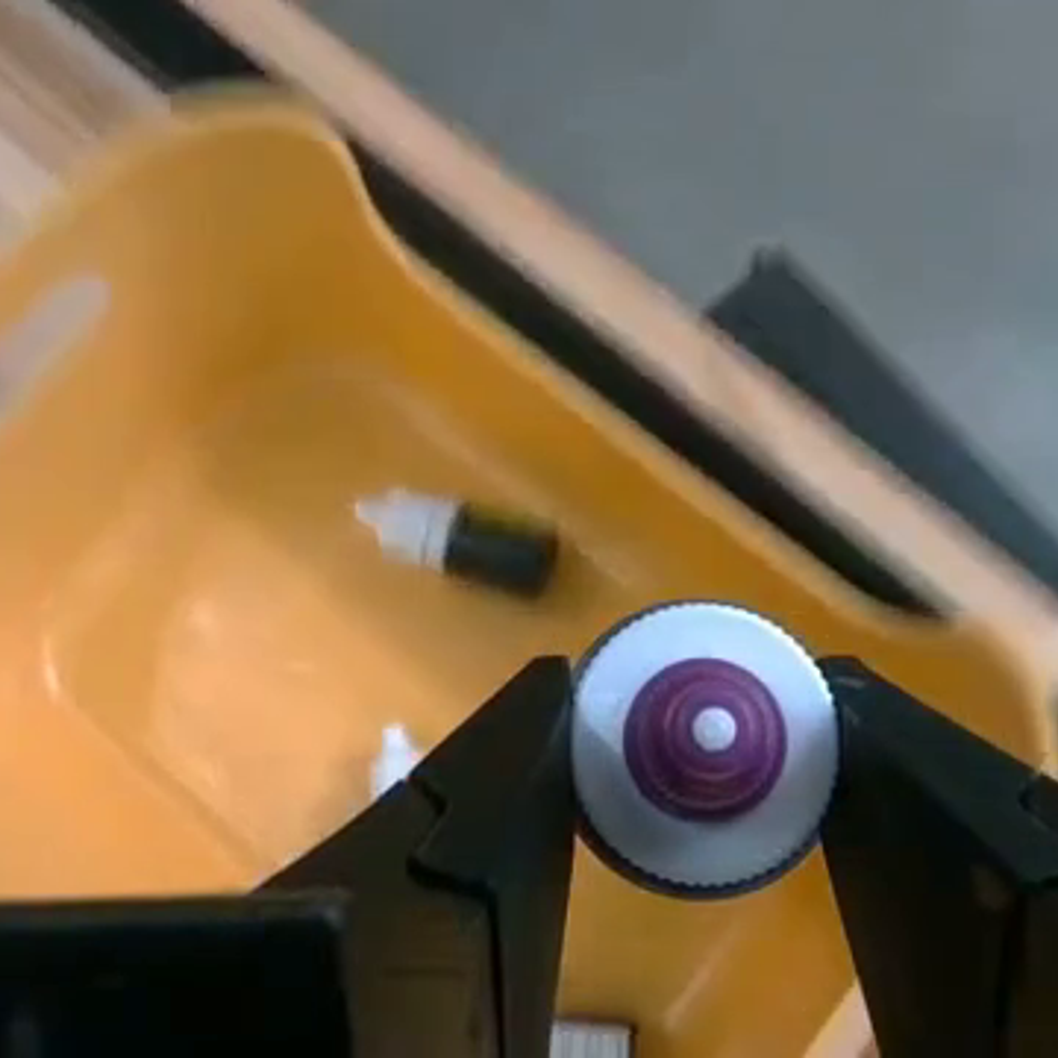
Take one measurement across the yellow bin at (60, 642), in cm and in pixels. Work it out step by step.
Physical size ≈ 14.0 cm
Edge pixels: (279, 103), (375, 755)
Size in the image = √((375 - 279)² + (755 - 103)²) = 659 px
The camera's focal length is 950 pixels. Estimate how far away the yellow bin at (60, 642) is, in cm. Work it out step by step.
Distance from the camera = focal length · physical size / size in the image = 950 · 14.0 / 659 = 20.2 cm
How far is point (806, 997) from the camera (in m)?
0.18
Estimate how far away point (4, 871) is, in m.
0.17
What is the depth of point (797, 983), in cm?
18.5
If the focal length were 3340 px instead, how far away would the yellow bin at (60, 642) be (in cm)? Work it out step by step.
Distance from the camera = focal length · physical size / size in the image = 3340 · 14.0 / 659 = 71.0 cm
